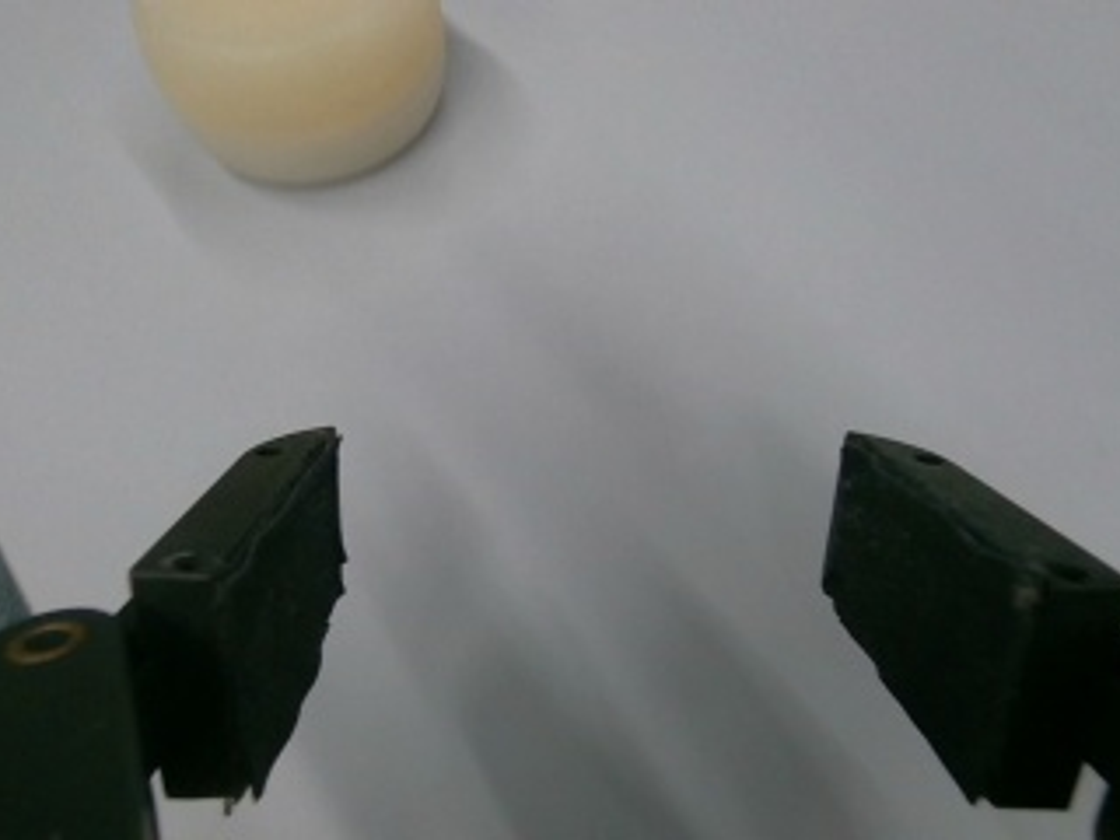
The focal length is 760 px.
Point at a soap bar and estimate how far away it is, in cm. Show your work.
Position in the image: (292, 71)
Opposite edges: (162, 92), (439, 92)
Size in the image = 439 - 162 = 277 px
Real size ~ 5.8 cm
Depth = focal length * real size / size in the image = 760 * 5.8 / 277 = 15.9 cm
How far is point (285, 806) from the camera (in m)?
0.12
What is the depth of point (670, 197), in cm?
16.5
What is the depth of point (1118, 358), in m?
0.14
